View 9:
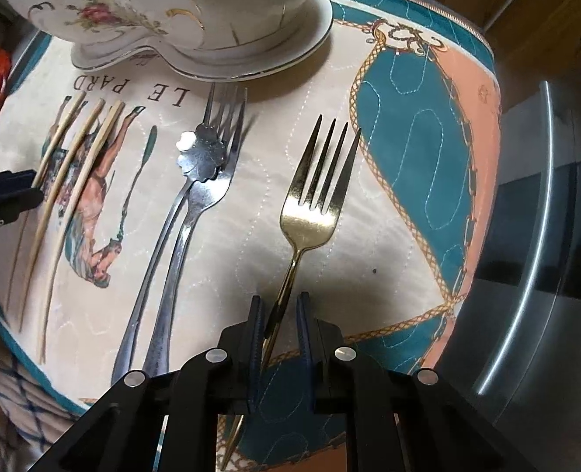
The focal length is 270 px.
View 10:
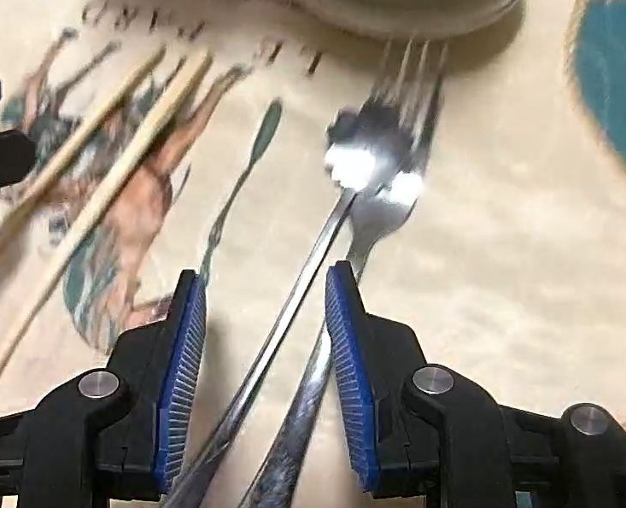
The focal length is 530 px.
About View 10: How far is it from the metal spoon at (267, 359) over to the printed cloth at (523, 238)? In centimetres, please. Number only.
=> 8.2
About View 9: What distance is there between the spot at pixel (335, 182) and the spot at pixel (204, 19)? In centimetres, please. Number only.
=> 9.4
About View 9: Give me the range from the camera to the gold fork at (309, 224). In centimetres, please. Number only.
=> 12.7
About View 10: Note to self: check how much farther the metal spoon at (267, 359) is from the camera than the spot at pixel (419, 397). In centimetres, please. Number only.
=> 6.1
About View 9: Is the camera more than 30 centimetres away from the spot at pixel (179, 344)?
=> No
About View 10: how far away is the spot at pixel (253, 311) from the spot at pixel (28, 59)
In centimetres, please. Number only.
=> 14.8
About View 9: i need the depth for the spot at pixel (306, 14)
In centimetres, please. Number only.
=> 10.6
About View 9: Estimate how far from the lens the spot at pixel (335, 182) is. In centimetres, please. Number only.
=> 12.8
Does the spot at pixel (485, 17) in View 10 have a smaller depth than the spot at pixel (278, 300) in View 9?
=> No
